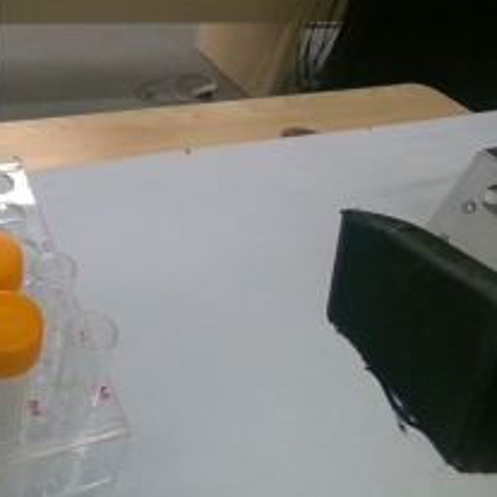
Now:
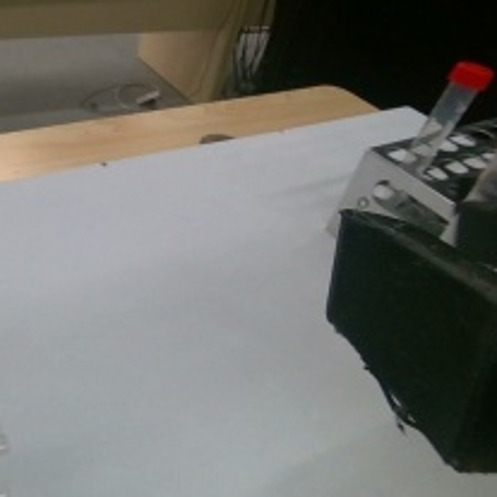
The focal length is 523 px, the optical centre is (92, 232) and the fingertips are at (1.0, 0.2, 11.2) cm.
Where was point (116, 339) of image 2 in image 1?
[205, 330]
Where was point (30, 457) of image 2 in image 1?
[135, 442]
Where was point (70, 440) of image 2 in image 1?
[162, 429]
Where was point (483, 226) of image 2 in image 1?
out of view
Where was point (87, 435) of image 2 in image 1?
[179, 425]
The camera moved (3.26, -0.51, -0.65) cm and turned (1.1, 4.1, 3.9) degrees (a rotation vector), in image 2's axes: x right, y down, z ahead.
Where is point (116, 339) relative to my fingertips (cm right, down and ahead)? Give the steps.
Match in image 1: (205, 330)
Lens distortion: small
Without the rotation = (205, 330) rotated by (-1.1, -4.1, -3.9) degrees = (173, 332)
Parallax in x = 173 − 116 = 57 px
Pixels from centre = 173 − 92 = 81 px
Depth = (focal length × move right − pixels from centre × move ahead) / parallax = (523 × 3.26 − 81 × (-0.65)) / 57 = (1704.98 − (-52.65)) / 57 = 1757.63 / 57 = 30.8 cm
Right of the camera = (x − centre x) × depth / focal length = (116 − 92) × 30.8 / 523 = 1.4 cm
Down from the camera = (y − centre y) × depth / focal length = (339 − 232) × 30.8 / 523 = 6.3 cm
Offset = (right, down, depth) − fingertips = (1.4, 6.3, 30.8) − (1.0, 0.2, 11.2) = (0.4, 6.1, 19.6) cm
Between the fingers? no
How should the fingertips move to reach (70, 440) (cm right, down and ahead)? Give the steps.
Match in image 1: (162, 429)
Lens distortion: small
Without the rotation = (162, 429) rotated by (-1.1, -4.1, -3.9) degrees = (138, 435)
Parallax in x = 138 − 70 = 68 px
Pixels from centre = 138 − 92 = 46 px
Depth = (focal length × move right − pixels from centre × move ahead) / parallax = (523 × 3.26 − 46 × (-0.65)) / 68 = (1704.98 − (-29.9)) / 68 = 1734.88 / 68 = 25.5 cm
Right of the camera = (x − centre x) × depth / focal length = (70 − 92) × 25.5 / 523 = -1.1 cm
Down from the camera = (y − centre y) × depth / focal length = (440 − 232) × 25.5 / 523 = 10.1 cm
Offset = (right, down, depth) − fingertips = (-1.1, 10.1, 25.5) − (1.0, 0.2, 11.2) = (-2.1, 9.9, 14.3) cm
Between the fingers? no
